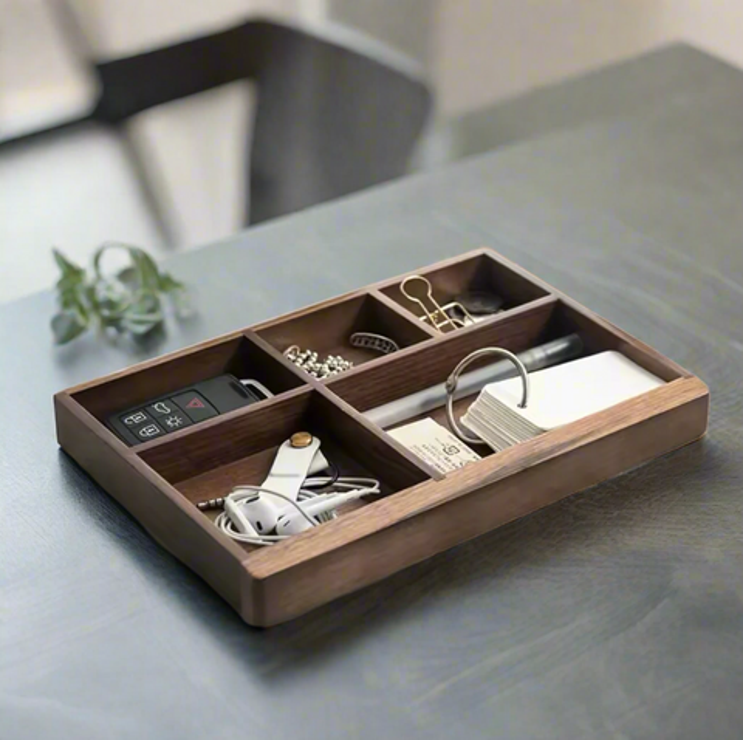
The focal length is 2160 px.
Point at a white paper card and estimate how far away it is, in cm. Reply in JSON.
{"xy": [575, 389], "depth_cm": 99.3}
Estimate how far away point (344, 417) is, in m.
0.959
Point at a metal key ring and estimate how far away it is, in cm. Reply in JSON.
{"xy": [457, 378], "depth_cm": 101.6}
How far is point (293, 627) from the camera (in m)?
0.893
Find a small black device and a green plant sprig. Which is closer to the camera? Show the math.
Small black device: at (186, 407), depth ≈ 98.3 cm
Green plant sprig: at (115, 296), depth ≈ 111.5 cm
Compare the depths: 98.3 < 111.5
Closer to the camera: small black device
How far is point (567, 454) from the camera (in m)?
0.951
